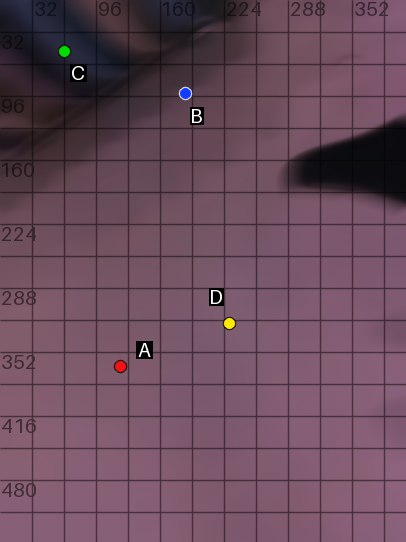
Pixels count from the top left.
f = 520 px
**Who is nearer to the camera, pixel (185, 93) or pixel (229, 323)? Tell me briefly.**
Of pixel (229, 323) and pixel (185, 93), the one nearer the lens is pixel (229, 323).

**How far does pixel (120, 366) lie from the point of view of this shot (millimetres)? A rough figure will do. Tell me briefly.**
The range from the camera to pixel (120, 366) is 313 mm.

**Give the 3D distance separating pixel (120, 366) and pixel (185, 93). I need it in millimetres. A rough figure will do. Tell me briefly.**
The 3D distance between pixel (120, 366) and pixel (185, 93) comes to 222 mm.

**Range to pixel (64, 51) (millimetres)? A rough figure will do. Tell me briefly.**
The estimated depth of pixel (64, 51) from the camera is 361 mm.

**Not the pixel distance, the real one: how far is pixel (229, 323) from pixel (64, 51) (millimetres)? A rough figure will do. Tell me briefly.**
Measured in 3D, the distance from pixel (229, 323) to pixel (64, 51) is 222 mm.

